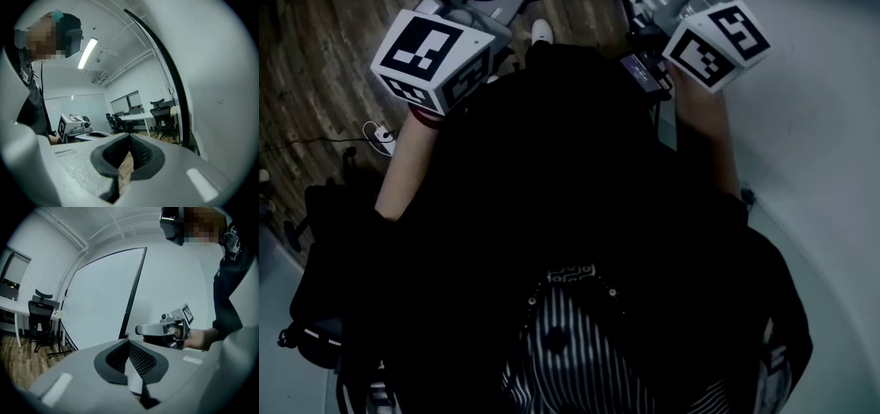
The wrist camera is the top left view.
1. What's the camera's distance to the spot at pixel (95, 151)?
2.0in
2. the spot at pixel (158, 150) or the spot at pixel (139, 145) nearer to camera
the spot at pixel (158, 150)
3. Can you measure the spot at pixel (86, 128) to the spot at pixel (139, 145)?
7.3in
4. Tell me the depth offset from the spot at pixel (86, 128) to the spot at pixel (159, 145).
-4.1in
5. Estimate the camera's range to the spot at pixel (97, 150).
2.0in
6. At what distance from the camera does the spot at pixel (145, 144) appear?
2.9in
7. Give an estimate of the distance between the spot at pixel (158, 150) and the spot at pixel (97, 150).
2.7in
